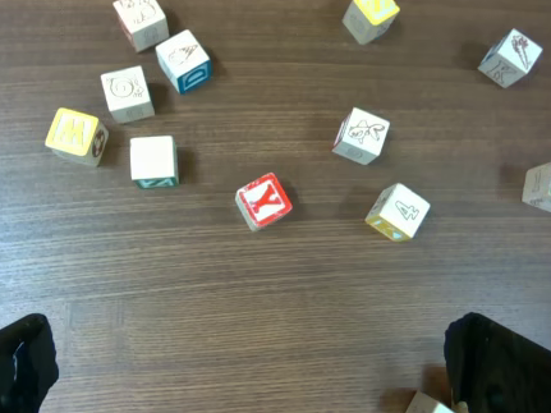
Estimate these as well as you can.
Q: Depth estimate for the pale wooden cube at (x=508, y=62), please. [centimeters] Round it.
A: Around 34 cm.
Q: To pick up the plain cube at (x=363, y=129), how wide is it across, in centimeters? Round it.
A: Approximately 3 cm.
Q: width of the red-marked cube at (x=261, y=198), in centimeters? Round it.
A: Roughly 3 cm.
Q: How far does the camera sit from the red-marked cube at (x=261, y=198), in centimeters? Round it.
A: I'd say 29 cm.
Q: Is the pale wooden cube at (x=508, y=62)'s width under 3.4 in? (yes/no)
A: yes
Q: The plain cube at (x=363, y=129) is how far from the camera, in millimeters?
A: Its depth is about 311 mm.
